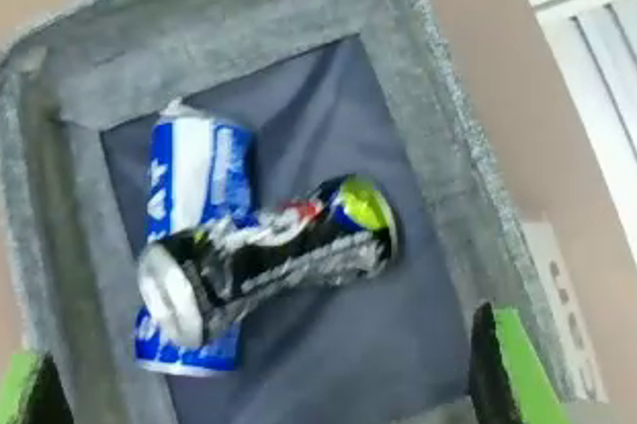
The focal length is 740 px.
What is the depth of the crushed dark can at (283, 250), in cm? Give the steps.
True span ≈ 12.0 cm
Edge pixels: (146, 306), (389, 209)
Span in the image = √((389 − 146)² + (306 − 209)²) = 262 px
Distance from the camera = focal length × true span / span in the image = 740 × 12.0 / 262 = 33.9 cm
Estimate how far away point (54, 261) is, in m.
0.367
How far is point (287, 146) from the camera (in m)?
0.394
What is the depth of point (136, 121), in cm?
41.9
